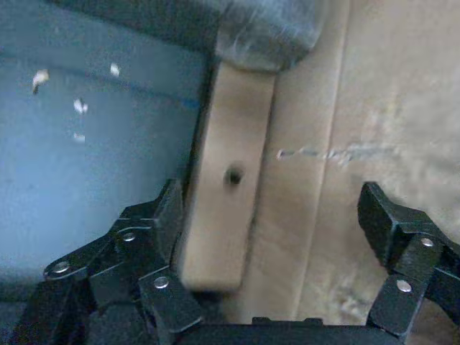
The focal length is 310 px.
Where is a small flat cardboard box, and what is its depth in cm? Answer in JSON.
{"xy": [228, 208], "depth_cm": 27.0}
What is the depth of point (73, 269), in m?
0.089
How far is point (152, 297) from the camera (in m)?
0.078
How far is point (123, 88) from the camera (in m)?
0.259
